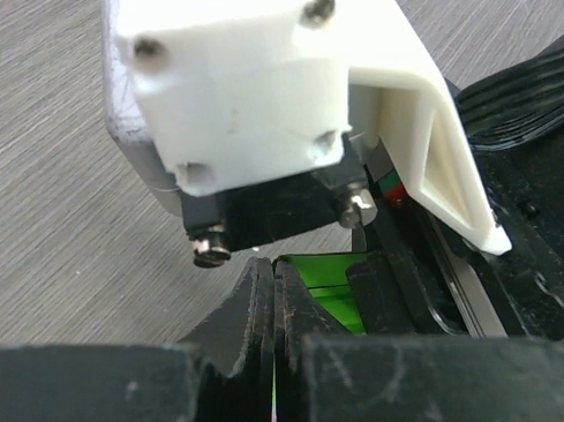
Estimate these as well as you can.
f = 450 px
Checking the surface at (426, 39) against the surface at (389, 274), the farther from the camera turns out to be the surface at (426, 39).
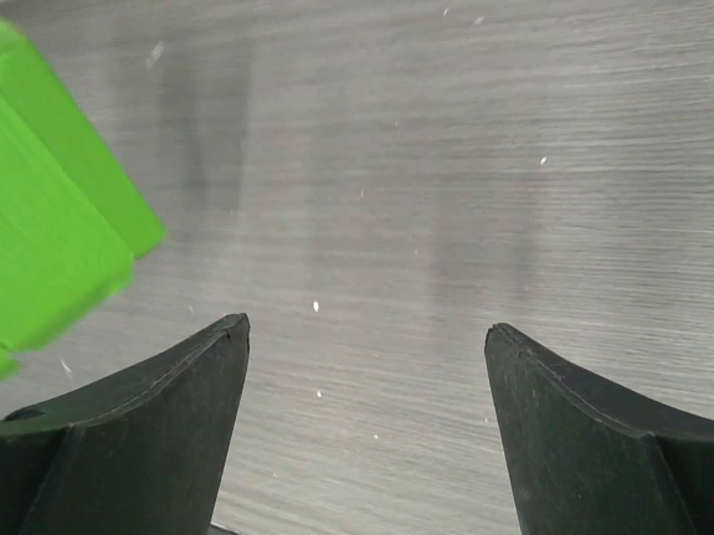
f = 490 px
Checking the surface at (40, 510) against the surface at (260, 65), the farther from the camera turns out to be the surface at (260, 65).
